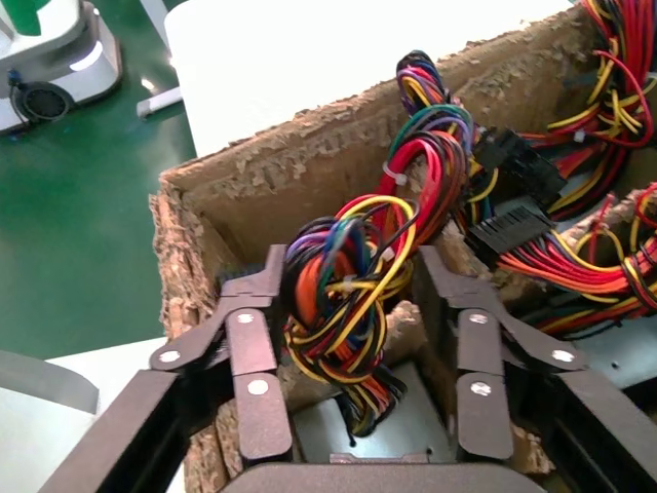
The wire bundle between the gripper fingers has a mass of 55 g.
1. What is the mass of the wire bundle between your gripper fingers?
55 g
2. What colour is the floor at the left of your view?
Dark green
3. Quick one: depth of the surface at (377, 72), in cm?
61 cm.
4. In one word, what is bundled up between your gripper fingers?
Wires
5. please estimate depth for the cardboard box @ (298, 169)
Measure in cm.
25 cm.
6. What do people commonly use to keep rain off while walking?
An umbrella
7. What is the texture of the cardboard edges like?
Rough and torn
